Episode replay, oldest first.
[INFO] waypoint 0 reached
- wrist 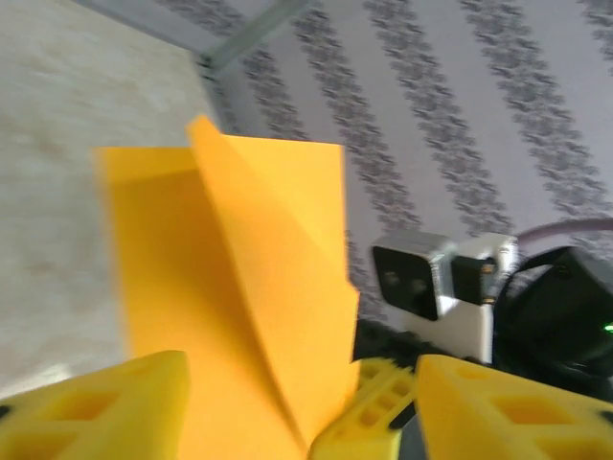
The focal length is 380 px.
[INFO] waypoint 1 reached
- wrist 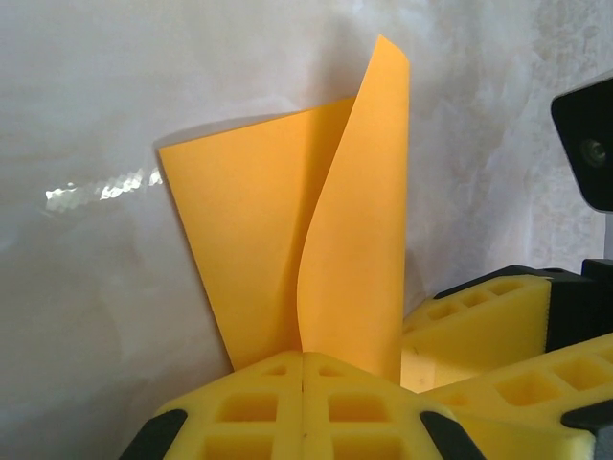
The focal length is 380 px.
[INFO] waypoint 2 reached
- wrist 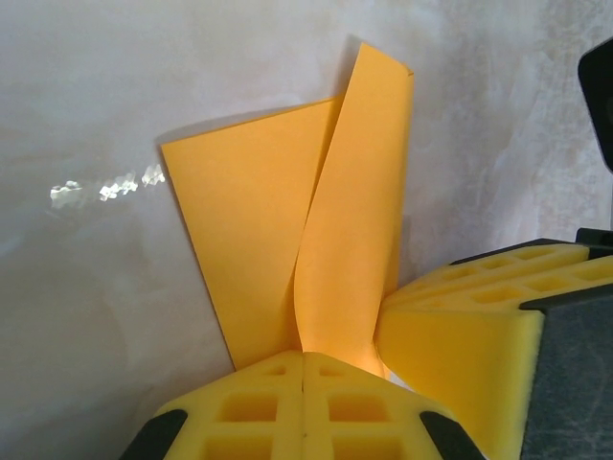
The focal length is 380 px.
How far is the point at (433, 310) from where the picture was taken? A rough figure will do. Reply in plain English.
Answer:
From the viewpoint of this photo, the point at (433, 310) is 0.09 meters away.
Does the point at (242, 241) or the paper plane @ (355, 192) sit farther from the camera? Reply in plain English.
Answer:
Comparing how far the point at (242, 241) and the paper plane @ (355, 192) are from the camera, the farther is the paper plane @ (355, 192).
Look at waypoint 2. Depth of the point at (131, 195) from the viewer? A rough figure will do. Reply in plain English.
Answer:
The camera is separated from the point at (131, 195) by 0.06 meters.
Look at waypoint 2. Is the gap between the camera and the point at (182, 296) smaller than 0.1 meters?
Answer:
yep
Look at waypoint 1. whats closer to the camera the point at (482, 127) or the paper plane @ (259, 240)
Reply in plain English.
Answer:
Out of the point at (482, 127) and the paper plane @ (259, 240), closest to the camera is the paper plane @ (259, 240).
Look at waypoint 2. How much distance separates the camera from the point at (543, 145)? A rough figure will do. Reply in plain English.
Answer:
In camera coordinates, the point at (543, 145) has a depth of 0.22 meters.
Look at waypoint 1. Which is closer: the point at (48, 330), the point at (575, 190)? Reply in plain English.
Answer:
Looking at the point at (48, 330) and the point at (575, 190), what sits nearer the lens is the point at (48, 330).
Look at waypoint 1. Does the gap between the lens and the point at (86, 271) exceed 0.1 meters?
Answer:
nope
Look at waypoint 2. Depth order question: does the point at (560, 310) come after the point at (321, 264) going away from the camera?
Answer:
nope
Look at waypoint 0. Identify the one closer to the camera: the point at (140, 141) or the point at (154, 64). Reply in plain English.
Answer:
Between the point at (140, 141) and the point at (154, 64), the lens is nearest to the point at (140, 141).
